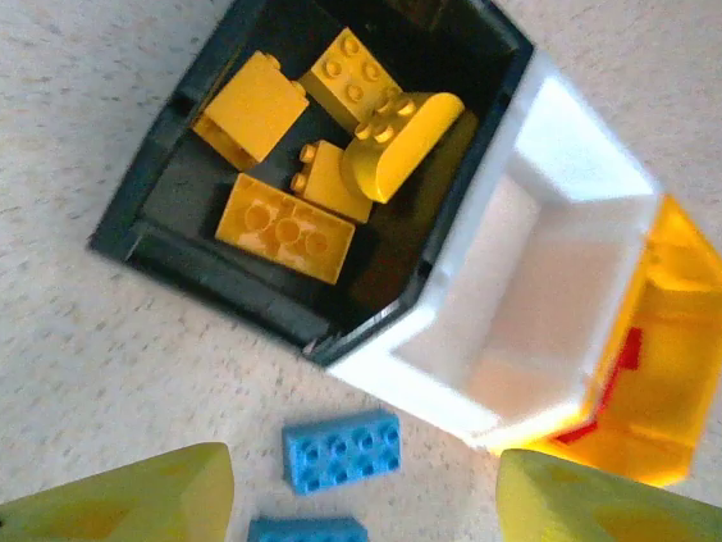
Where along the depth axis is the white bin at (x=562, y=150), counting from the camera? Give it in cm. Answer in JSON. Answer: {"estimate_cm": 29.0}
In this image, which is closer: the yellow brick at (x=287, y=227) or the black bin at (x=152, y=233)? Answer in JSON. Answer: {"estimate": "black bin"}
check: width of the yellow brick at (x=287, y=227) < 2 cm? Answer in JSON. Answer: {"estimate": false}
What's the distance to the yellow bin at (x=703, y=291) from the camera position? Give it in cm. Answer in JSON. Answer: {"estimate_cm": 35.0}
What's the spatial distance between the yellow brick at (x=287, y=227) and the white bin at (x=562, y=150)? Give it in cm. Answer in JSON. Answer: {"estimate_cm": 17.0}
